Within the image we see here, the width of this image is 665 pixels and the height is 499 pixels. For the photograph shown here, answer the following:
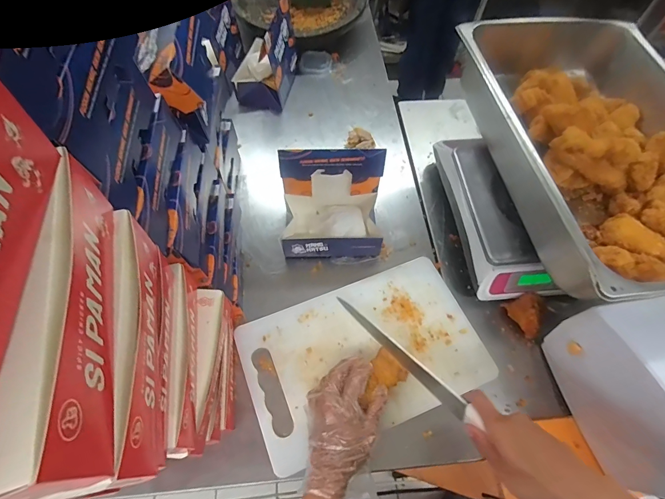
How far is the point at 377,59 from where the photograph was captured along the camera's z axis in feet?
2.989

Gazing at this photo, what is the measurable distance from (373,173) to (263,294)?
279 millimetres

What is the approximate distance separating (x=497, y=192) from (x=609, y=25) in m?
0.374

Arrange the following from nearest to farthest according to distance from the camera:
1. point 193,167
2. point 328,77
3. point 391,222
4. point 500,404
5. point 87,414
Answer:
point 87,414 → point 193,167 → point 500,404 → point 391,222 → point 328,77

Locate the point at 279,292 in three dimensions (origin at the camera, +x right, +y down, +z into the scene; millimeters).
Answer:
(-96, 78, 619)

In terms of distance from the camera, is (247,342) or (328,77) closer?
(247,342)

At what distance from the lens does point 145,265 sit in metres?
0.259

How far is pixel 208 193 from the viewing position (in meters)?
0.489

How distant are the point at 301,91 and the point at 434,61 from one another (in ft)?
3.568

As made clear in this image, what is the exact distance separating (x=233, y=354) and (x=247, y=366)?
30 millimetres

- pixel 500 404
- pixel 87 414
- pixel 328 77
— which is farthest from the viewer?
pixel 328 77

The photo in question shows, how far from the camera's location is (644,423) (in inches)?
15.52

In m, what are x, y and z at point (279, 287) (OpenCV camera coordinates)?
(-0.095, 0.069, 0.623)

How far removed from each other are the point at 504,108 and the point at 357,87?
0.434m

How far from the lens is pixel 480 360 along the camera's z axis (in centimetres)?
54.1

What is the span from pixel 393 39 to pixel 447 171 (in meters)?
1.579

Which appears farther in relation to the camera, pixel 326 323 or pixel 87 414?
pixel 326 323

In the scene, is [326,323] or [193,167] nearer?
[193,167]

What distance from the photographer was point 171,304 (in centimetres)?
32.4

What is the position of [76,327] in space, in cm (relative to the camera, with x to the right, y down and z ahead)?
(-12.3, 3.8, 16.4)

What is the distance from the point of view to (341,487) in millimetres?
423

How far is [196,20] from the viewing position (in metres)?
0.456

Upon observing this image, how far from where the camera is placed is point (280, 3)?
0.753 m
